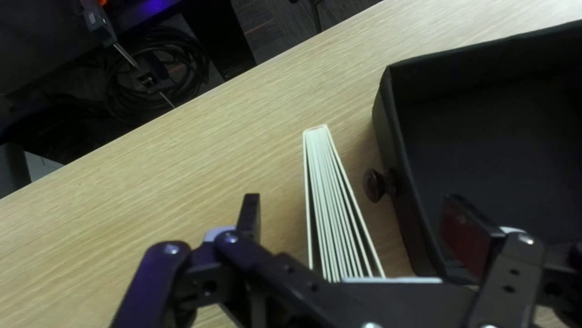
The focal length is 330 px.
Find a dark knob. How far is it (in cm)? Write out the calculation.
Pixel: (378, 183)
Opposite edges: (364, 186), (394, 183)
Size in pixels = √((394 − 364)² + (186 − 183)²) = 30 px
Physical size ≈ 1.9 cm
Depth = focal length × physical size / size in pixels = 330 × 1.9 / 30 = 20.9 cm
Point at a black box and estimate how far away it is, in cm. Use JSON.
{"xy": [478, 110], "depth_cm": 24.9}
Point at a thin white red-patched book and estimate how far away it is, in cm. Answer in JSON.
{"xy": [344, 258], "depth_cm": 14.8}
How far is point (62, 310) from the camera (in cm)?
25.7
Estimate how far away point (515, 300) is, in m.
0.080
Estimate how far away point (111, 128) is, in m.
0.891
